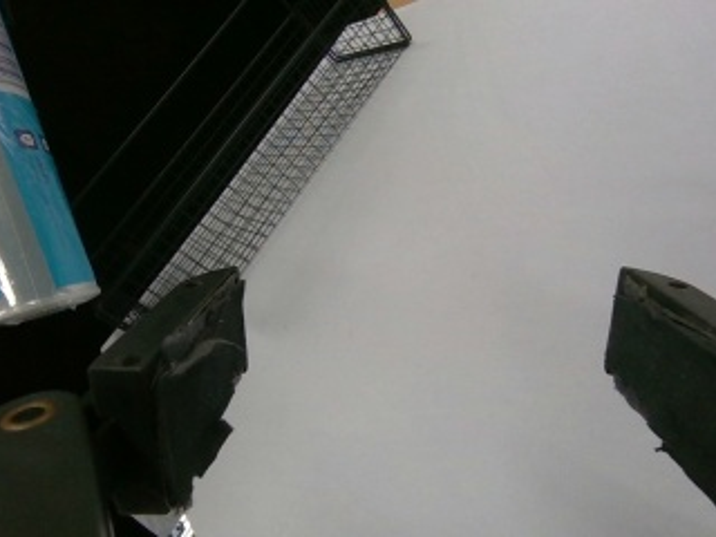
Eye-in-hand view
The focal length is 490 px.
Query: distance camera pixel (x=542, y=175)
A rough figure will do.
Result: 27 cm
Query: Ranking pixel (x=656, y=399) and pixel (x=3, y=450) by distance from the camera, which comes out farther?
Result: pixel (x=656, y=399)
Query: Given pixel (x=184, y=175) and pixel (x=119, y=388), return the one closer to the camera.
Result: pixel (x=119, y=388)
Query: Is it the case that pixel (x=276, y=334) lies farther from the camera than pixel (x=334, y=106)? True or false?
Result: false
